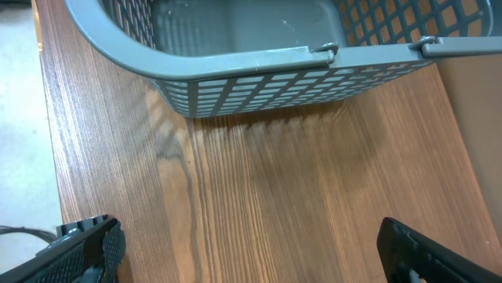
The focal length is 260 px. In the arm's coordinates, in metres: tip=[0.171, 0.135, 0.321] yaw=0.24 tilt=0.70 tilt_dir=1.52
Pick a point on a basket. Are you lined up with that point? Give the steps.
Basket: pixel (236, 56)
Where the gripper would land, going straight down: (201, 204)
Error right in the image ~ 0.004 m
Error up in the image ~ 0.106 m
Image right, in the arm's axes = (cos(yaw), sin(yaw)) = (cos(0.24), sin(0.24)) = (0.971, 0.238)
Image up, in the arm's axes = (-sin(yaw), cos(yaw)) = (-0.238, 0.971)
Move = error right * image right + error up * image up = 0.004 * (0.971, 0.238) + 0.106 * (-0.238, 0.971) = (-0.021, 0.104) m
Target = tip + move = (0.171, 0.135) + (-0.021, 0.104) = (0.150, 0.239) m
Distance to move = sqrt((-0.021)**2 + 0.104**2) = 0.106 m
Lined up (within 0.02 m)? 0.106 >= 0.02, so no
